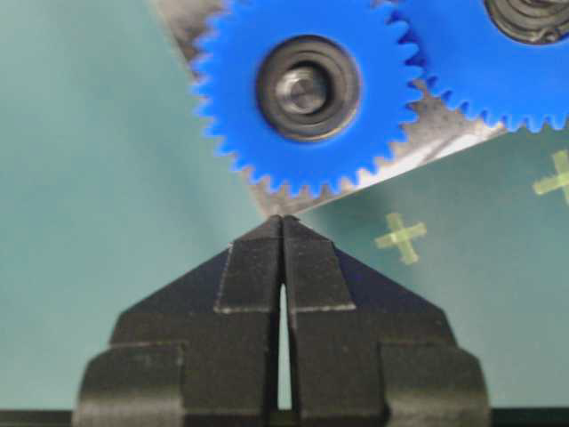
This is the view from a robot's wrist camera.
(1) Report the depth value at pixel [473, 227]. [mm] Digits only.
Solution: 249
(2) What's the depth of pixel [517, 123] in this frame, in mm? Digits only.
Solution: 165
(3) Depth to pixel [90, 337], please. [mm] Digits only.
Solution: 294
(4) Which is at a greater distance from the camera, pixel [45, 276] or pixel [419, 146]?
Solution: pixel [45, 276]
